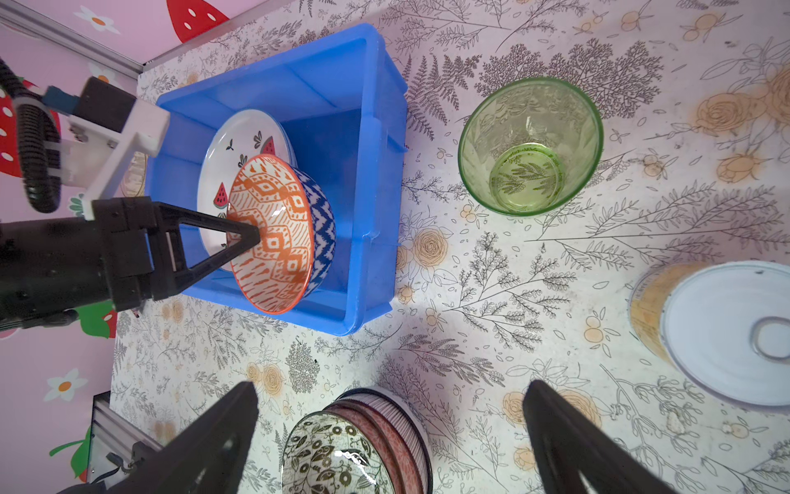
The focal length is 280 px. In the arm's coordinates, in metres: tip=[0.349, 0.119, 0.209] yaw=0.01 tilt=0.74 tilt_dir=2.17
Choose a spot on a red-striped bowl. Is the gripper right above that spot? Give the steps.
Red-striped bowl: at (400, 428)
Going straight down, the gripper lands at: (479, 319)
Offset right in the image: about -0.054 m
Offset up in the image: about -0.074 m
Image right, in the arm's axes = (cos(yaw), sin(yaw)) = (cos(0.01), sin(0.01)) = (1.000, 0.010)
Image up, in the arm's axes = (-sin(yaw), cos(yaw)) = (-0.010, 1.000)
Move = offset right * image right + offset up * image up = -0.054 * (1.000, 0.010) + (-0.074) * (-0.010, 1.000) = (-0.053, -0.075) m
Target = tip + move = (0.349, 0.119) + (-0.053, -0.075) = (0.296, 0.044) m
Length of the move = sqrt((-0.053)^2 + (-0.075)^2) = 0.092 m
Lined up (within 0.02 m)? 0.092 >= 0.02, so no
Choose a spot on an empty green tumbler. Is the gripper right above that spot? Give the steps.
Empty green tumbler: at (529, 145)
Going straight down, the gripper lands at: (479, 319)
Offset right in the image: about 0.054 m
Offset up in the image: about 0.151 m
Image right, in the arm's axes = (cos(yaw), sin(yaw)) = (cos(0.01), sin(0.01)) = (1.000, 0.010)
Image up, in the arm's axes = (-sin(yaw), cos(yaw)) = (-0.010, 1.000)
Move = offset right * image right + offset up * image up = 0.054 * (1.000, 0.010) + 0.151 * (-0.010, 1.000) = (0.052, 0.152) m
Target = tip + move = (0.349, 0.119) + (0.052, 0.152) = (0.401, 0.271) m
Length of the move = sqrt(0.052^2 + 0.152^2) = 0.161 m
Lined up (within 0.02 m)? 0.161 >= 0.02, so no
